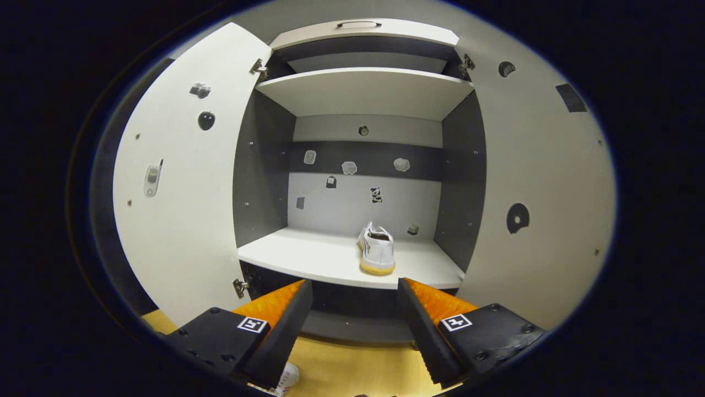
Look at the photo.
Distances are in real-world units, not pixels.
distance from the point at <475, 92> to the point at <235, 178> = 538 millimetres
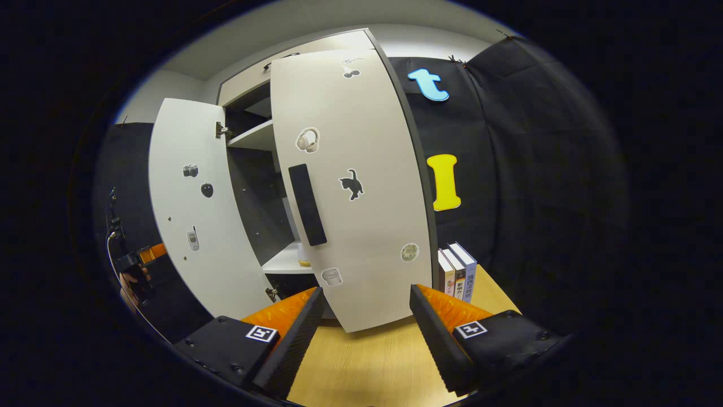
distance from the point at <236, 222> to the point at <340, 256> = 322 millimetres
